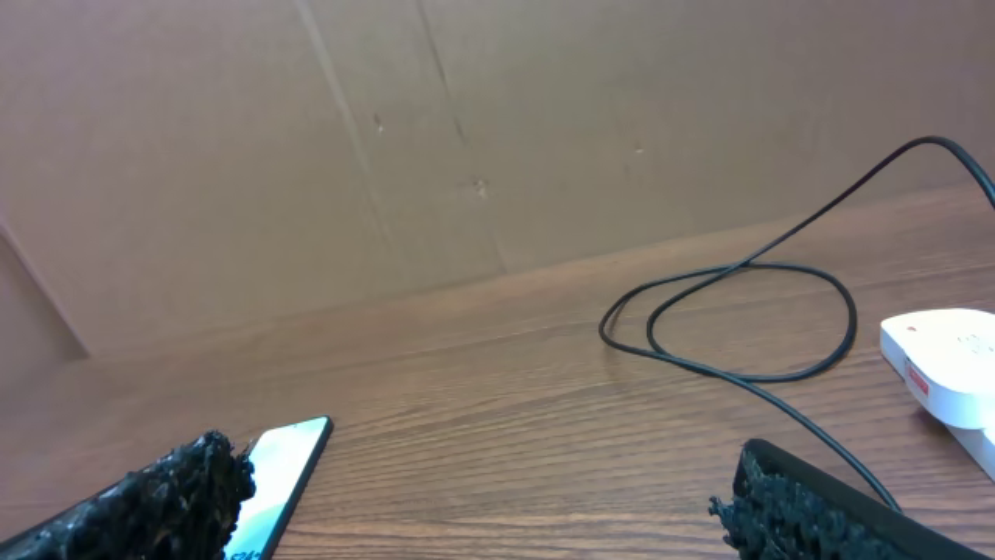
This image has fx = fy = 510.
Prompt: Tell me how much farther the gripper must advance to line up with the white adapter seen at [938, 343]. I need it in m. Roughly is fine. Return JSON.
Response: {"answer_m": 0.17}

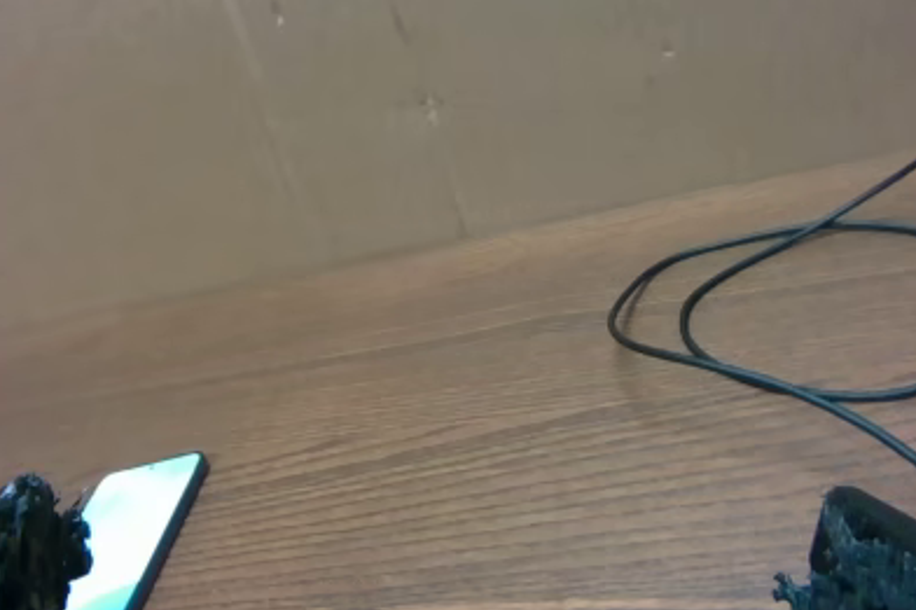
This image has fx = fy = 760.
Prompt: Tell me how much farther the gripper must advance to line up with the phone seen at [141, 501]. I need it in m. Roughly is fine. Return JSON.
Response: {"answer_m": 0.27}

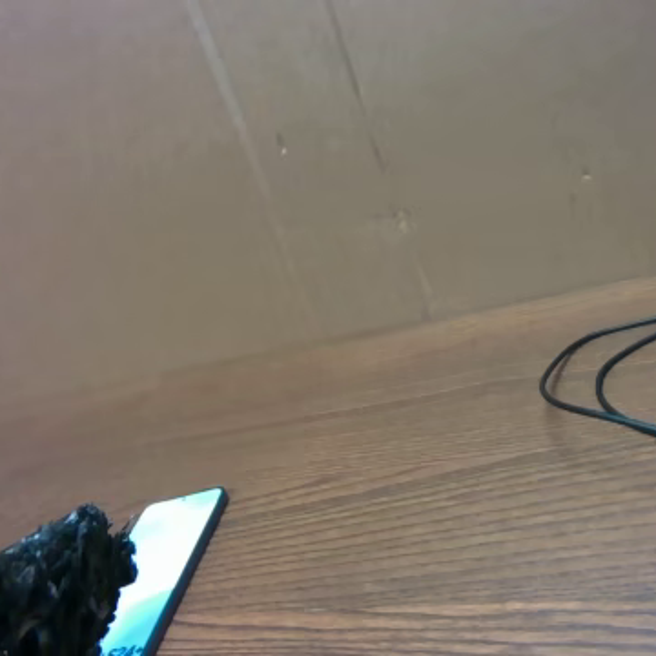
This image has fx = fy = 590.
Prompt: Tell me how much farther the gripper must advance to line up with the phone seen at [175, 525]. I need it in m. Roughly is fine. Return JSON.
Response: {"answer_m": 0.27}

